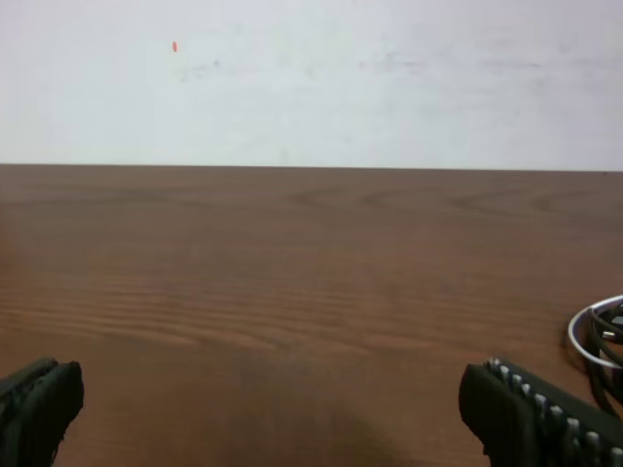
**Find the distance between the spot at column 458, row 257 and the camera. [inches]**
Roughly 17.0 inches from the viewpoint.

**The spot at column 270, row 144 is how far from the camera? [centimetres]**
60.3 centimetres, roughly.

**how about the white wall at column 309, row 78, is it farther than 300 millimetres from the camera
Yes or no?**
yes

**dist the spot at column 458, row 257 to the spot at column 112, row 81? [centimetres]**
Just about 49.7 centimetres.

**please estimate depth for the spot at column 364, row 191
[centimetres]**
Roughly 55.6 centimetres from the viewpoint.

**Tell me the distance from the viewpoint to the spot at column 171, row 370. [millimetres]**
The camera is 299 millimetres from the spot at column 171, row 370.

